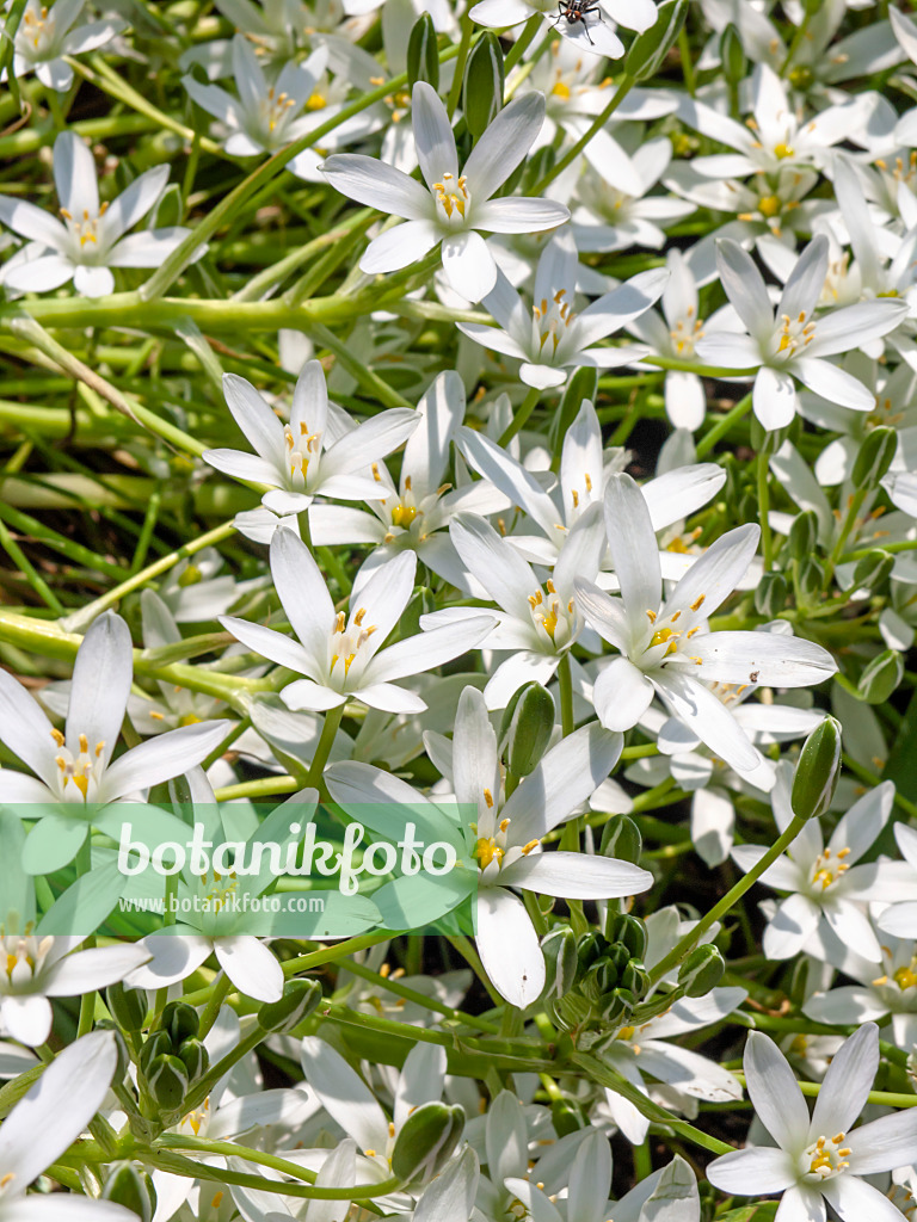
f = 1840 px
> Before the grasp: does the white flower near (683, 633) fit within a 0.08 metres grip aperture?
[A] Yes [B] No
[A] Yes
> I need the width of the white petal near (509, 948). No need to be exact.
0.01 metres.
